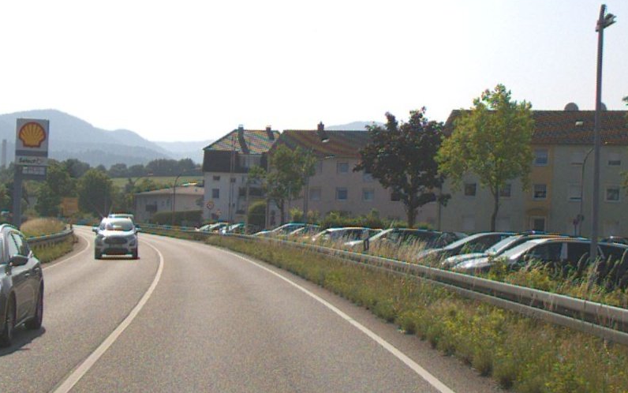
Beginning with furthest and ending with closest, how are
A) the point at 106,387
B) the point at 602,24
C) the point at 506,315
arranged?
the point at 602,24 > the point at 506,315 > the point at 106,387

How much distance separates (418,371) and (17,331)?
5.66 m

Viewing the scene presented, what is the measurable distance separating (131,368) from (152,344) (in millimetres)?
2661

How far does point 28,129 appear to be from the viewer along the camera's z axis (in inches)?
2939

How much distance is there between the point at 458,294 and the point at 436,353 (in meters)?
3.75

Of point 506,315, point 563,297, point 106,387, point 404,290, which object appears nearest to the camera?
point 106,387

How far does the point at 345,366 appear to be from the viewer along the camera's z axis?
14.0 m

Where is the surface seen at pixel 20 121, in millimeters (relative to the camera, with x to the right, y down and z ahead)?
(-17293, -4229, 74636)

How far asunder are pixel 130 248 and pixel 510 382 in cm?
4194

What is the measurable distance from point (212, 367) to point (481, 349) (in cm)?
292

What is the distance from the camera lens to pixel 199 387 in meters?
12.2

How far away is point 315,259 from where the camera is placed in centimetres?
3775

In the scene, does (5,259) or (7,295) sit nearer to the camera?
(7,295)

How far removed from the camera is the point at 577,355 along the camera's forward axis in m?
11.0

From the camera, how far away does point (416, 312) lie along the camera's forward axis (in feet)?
62.0

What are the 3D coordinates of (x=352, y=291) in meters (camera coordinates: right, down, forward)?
(0.76, 1.83, 25.62)

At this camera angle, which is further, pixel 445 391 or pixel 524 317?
pixel 524 317

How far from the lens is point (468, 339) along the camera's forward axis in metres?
14.5

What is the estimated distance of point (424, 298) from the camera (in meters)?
19.2

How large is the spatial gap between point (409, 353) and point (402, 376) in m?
2.34

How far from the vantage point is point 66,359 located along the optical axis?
14646mm

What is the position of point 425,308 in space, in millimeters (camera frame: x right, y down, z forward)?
(1645, 1578, 18864)

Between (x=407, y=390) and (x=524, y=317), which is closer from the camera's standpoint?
(x=407, y=390)
